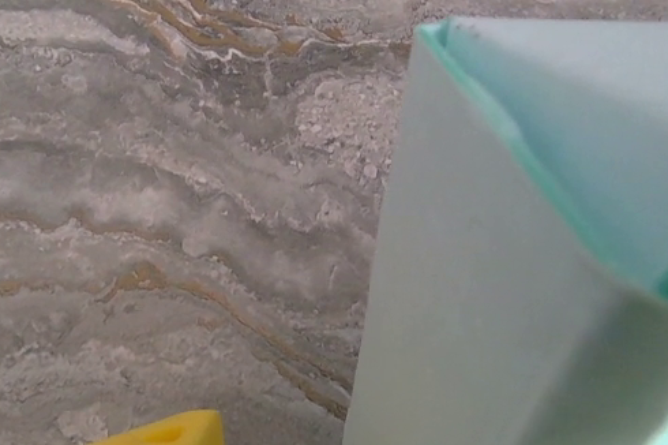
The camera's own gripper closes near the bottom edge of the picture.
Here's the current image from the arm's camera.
**Sideways distance, fingertips to the paper box seen at 498,320? Use a full sentence.**
The TCP must translate sideways to align with the paper box seen at 498,320, by 1.7 centimeters to the right.

